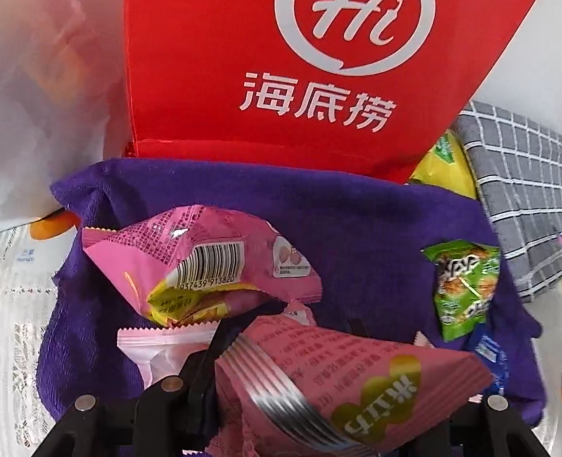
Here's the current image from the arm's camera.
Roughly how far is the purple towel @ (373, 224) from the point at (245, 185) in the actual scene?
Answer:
10.7 cm
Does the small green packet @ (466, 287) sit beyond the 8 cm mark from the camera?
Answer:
yes
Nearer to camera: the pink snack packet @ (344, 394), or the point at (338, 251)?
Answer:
the pink snack packet @ (344, 394)
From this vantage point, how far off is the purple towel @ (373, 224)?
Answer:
23.5 cm
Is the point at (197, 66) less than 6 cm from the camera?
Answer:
no
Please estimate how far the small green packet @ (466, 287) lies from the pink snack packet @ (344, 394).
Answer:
17.8 cm
